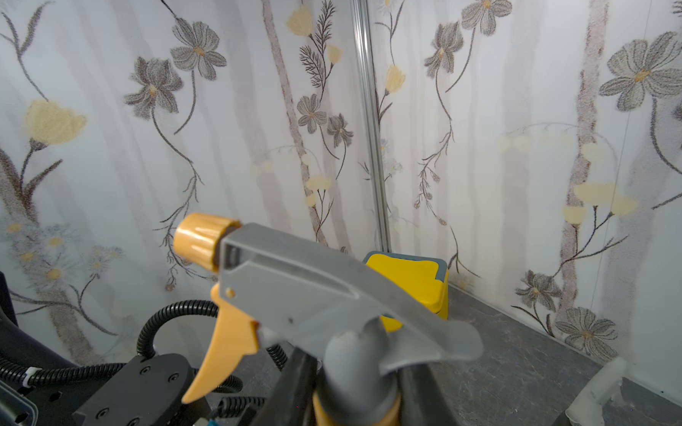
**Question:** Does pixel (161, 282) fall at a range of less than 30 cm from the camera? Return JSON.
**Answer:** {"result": false}

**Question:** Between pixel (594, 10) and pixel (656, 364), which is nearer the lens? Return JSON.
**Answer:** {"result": "pixel (594, 10)"}

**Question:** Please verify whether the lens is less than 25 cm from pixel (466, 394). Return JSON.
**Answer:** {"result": false}

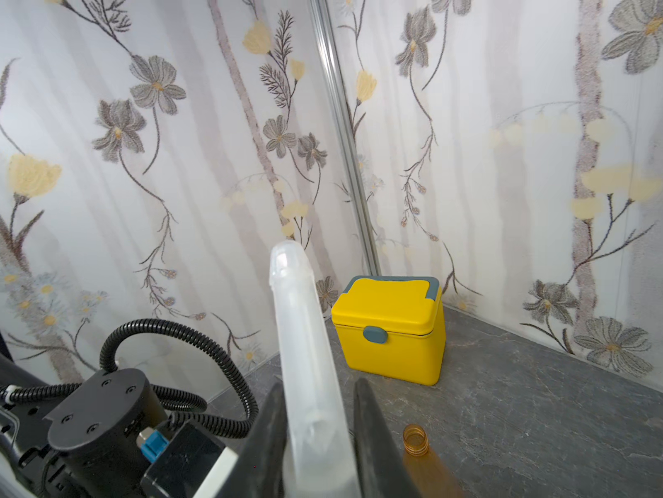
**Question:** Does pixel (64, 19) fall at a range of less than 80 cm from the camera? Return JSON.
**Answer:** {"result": true}

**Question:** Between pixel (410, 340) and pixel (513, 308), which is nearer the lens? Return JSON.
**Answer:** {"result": "pixel (410, 340)"}

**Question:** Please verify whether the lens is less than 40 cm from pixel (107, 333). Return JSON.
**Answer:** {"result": false}

